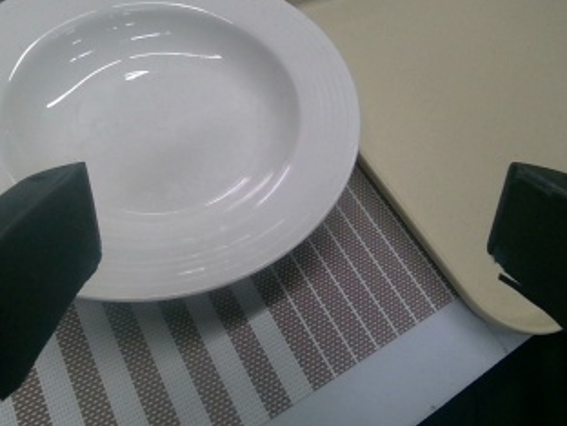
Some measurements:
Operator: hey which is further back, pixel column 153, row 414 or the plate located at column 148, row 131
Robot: the plate located at column 148, row 131
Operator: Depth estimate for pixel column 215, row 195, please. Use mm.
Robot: 207 mm
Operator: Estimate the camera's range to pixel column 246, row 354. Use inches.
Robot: 7.1 in
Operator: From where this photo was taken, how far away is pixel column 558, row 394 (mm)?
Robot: 192 mm
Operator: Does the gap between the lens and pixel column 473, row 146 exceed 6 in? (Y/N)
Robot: Y
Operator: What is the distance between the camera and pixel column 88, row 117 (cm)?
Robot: 21.8 cm
